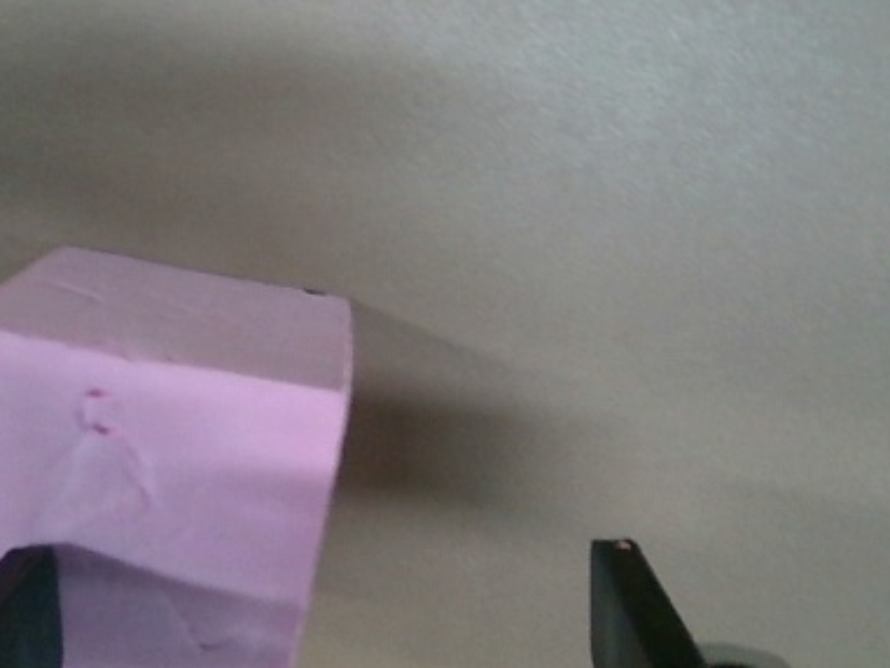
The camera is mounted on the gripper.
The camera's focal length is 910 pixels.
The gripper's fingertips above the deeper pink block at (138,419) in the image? No.
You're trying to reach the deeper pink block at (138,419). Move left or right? For alignment with the deeper pink block at (138,419), the direction of travel is left.
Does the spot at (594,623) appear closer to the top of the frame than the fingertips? No.
